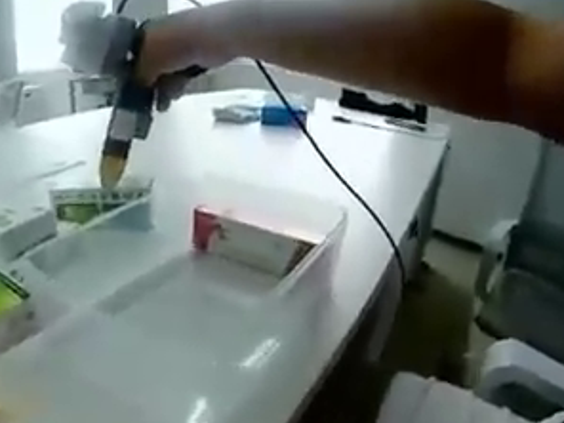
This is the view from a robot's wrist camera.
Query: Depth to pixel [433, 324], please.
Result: 1475 mm
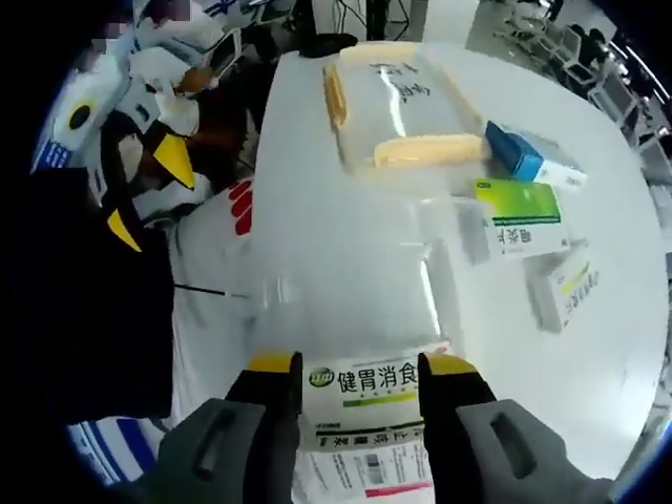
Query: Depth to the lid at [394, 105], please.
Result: 211 mm
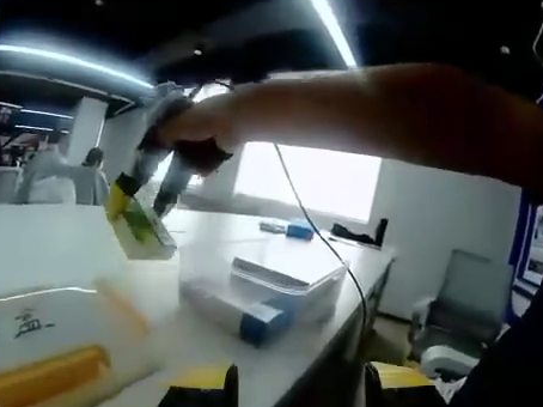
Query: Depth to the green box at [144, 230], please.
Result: 274 mm
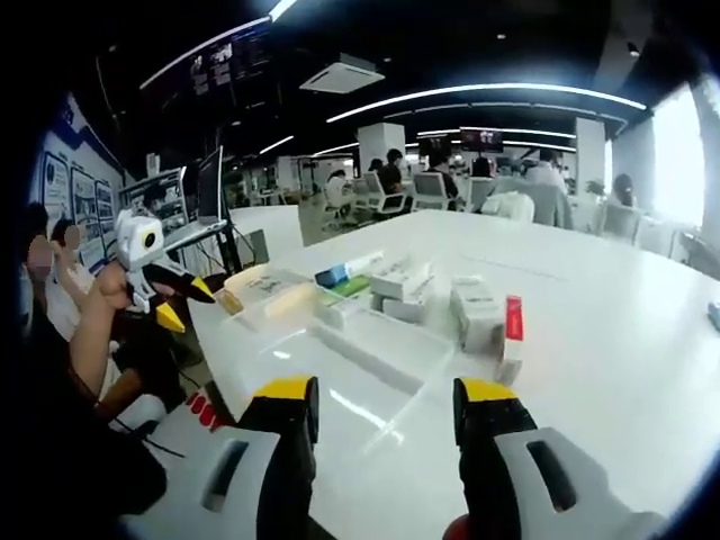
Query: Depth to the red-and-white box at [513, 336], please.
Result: 240 mm
